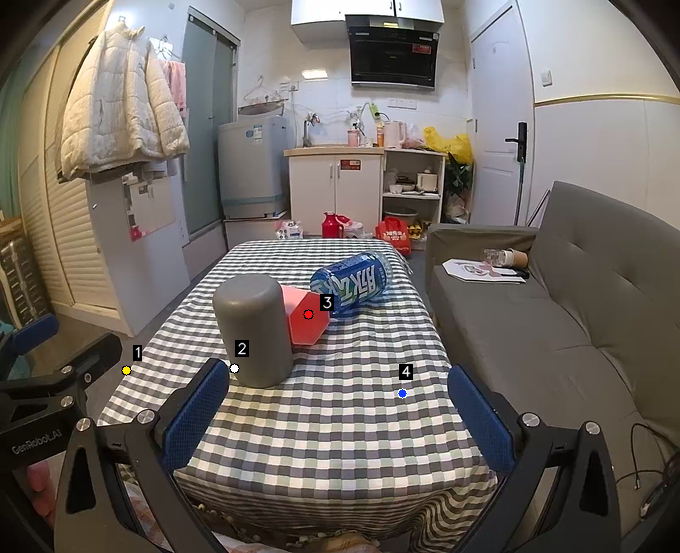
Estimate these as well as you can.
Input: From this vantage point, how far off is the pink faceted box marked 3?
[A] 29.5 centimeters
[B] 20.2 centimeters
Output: A
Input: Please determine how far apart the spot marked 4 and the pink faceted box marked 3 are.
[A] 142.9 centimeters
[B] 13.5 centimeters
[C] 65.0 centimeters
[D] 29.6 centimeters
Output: B
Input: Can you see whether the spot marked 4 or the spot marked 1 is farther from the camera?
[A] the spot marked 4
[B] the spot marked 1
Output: B
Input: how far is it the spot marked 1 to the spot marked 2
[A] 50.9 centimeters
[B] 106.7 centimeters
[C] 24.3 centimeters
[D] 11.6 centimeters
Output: B
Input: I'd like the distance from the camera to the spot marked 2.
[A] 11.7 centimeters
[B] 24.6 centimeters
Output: B
